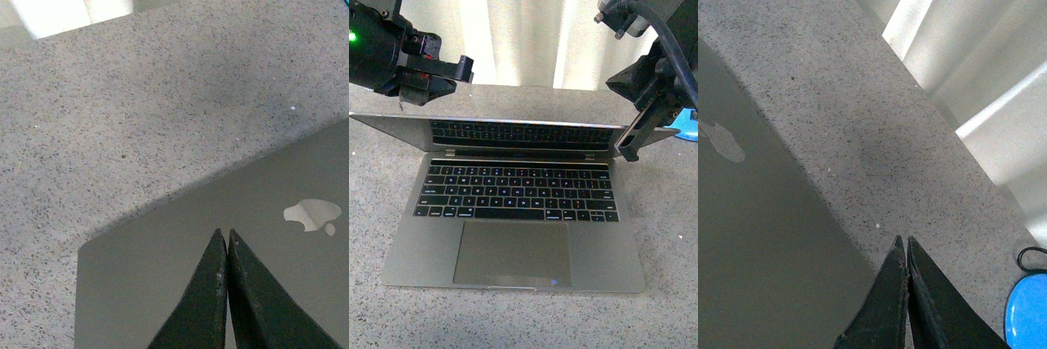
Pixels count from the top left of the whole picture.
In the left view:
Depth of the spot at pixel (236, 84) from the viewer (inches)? 12 inches
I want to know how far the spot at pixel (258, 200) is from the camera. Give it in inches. 10 inches
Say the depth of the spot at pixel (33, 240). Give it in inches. 10 inches
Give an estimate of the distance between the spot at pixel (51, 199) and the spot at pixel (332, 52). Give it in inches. 14 inches
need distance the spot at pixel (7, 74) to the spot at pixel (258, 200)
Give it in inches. 11 inches
